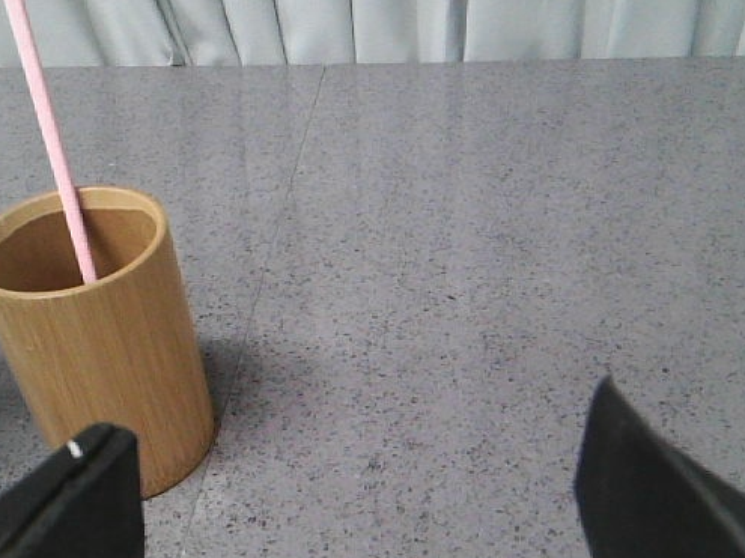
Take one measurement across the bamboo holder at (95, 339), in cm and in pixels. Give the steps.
Actual size: about 15.1 cm
Opposite edges: (43, 194), (175, 485)
Size in the image = sqrt((175 - 43)^2 + (485 - 194)^2) = 320 px
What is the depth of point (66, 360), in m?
0.300
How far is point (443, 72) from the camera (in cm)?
72.3
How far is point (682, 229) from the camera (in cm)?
50.2
